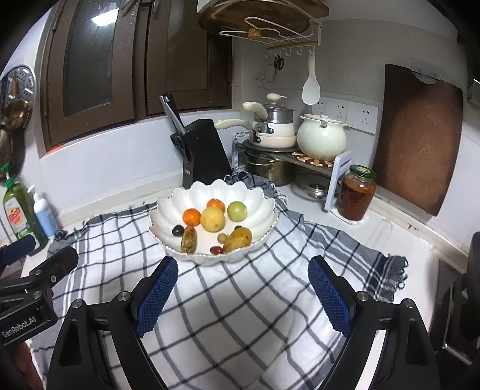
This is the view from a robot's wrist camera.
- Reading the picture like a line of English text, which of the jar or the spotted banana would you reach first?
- the spotted banana
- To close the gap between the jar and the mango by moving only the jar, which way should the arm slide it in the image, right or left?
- left
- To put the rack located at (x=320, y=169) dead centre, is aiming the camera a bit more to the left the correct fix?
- no
